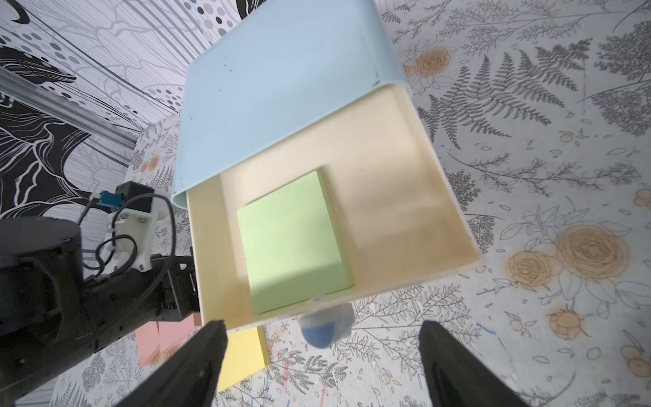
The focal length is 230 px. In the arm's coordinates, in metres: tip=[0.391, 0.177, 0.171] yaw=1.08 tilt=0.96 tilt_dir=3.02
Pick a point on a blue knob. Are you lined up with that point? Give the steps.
Blue knob: pixel (319, 331)
Going straight down, the gripper lands at: (396, 320)
Error right in the picture: about -0.015 m
Error up in the picture: about -0.001 m
Picture right, in the arm's axes = (cos(yaw), sin(yaw)) = (cos(1.08), sin(1.08)) = (0.471, 0.882)
Picture up, in the arm's axes = (-sin(yaw), cos(yaw)) = (-0.882, 0.471)
Move = error right * picture right + error up * picture up = -0.015 * (0.471, 0.882) + (-0.001) * (-0.882, 0.471) = (-0.006, -0.014) m
New position = tip + move = (0.391, 0.177) + (-0.006, -0.014) = (0.385, 0.163) m
Length of the move = sqrt((-0.006)^2 + (-0.014)^2) = 0.015 m
Lined up (within 0.02 m)? 0.015 < 0.02, so yes
